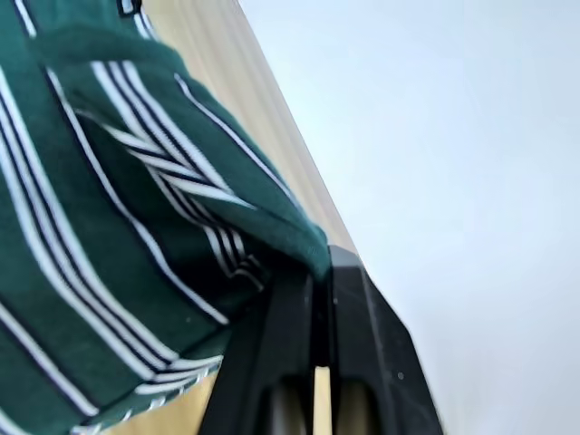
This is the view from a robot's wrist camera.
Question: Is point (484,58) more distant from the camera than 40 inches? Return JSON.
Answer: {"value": false}

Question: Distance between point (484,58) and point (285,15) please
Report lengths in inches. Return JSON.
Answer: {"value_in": 18.1}

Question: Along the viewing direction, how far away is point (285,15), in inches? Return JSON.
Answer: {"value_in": 26.6}

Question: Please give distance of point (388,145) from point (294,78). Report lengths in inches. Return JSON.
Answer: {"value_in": 11.4}

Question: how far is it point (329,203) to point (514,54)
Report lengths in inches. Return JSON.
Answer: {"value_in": 17.9}

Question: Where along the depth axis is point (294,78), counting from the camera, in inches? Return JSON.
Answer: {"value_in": 26.8}

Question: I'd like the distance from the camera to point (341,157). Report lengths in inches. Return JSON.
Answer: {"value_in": 25.8}

